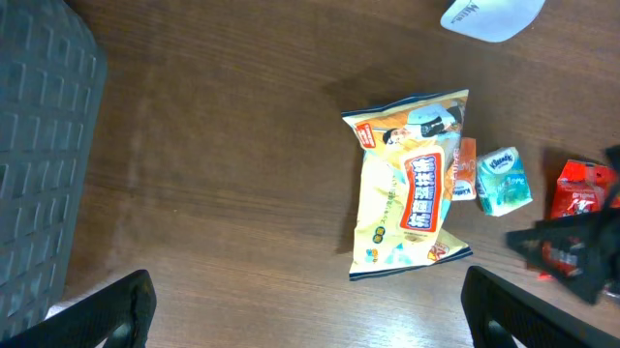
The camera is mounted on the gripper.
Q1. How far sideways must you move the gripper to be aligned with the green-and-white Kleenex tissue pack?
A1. Right 9.1 inches.

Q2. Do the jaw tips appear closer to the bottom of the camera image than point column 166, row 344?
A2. No.

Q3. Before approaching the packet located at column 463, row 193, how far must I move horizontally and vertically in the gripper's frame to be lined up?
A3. Right 7.2 inches, down 4.5 inches.

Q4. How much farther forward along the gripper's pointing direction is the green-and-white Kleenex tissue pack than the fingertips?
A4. 10.4 inches.

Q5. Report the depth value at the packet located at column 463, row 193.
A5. 14.8 inches.

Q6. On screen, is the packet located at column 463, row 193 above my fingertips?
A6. Yes.

